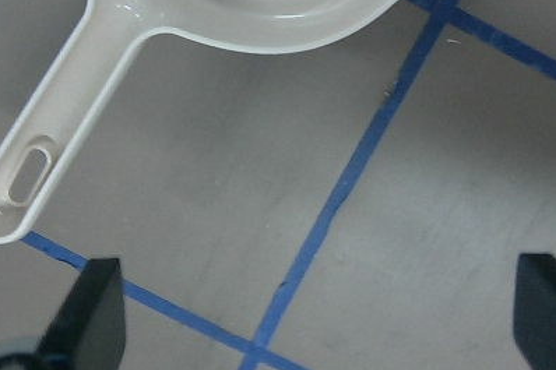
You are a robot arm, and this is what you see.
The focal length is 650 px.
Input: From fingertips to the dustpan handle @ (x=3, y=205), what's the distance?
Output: 20.2 centimeters
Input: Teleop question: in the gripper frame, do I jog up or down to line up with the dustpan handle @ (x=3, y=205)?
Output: down
